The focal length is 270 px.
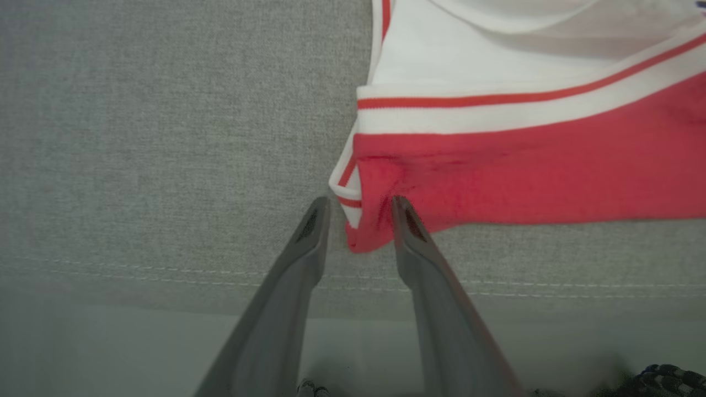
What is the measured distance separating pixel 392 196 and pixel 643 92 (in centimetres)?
11.9

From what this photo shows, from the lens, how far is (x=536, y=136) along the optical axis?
10.7cm

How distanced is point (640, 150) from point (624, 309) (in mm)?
78

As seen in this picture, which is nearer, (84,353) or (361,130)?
(361,130)

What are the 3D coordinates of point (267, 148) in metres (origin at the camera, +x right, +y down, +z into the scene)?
(-0.038, -0.018, 0.119)

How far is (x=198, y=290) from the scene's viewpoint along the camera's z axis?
0.416 feet

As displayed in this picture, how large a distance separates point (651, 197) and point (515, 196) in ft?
0.201

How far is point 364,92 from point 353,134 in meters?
0.017

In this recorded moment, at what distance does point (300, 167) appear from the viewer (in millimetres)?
119

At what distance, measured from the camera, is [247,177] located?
120 mm

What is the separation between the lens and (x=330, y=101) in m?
0.119

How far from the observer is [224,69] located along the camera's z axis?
4.75 inches

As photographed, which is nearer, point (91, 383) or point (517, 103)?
point (517, 103)

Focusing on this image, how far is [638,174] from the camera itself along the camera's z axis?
0.111m

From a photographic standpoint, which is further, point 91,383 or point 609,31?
point 91,383

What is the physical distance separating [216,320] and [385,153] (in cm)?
11.4

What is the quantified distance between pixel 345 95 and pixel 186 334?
0.139 meters

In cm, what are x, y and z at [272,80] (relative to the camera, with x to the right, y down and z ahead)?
(-3.6, -4.9, 12.0)

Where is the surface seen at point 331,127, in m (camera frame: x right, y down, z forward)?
(-0.009, -0.028, 0.119)

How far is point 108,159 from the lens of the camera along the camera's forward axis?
0.120m

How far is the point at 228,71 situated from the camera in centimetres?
12.0
